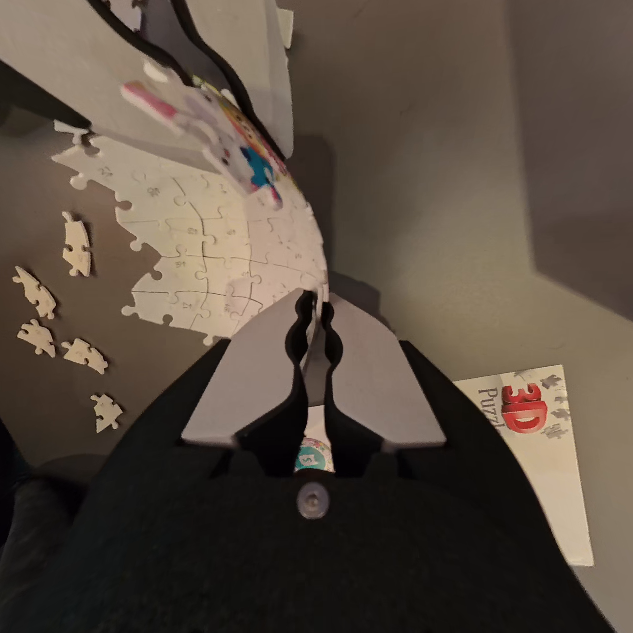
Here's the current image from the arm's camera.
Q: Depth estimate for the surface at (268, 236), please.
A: approximately 6.1 inches
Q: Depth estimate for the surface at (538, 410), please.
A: approximately 6.2 inches
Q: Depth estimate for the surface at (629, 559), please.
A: approximately 6.6 inches
